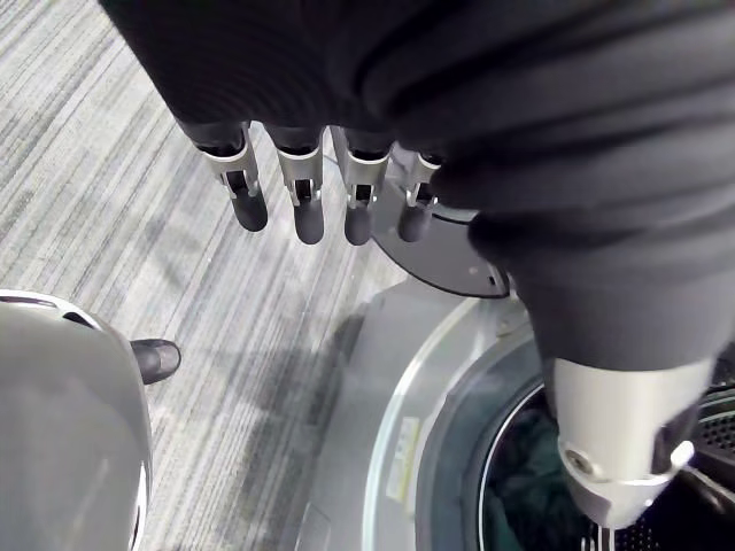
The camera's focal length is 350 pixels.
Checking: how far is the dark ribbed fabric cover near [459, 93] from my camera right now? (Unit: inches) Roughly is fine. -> around 2 in
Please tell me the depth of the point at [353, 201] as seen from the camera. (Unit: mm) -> around 151 mm
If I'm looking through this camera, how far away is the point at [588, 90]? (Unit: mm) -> around 41 mm
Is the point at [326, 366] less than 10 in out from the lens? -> no
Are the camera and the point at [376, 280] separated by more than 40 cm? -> yes
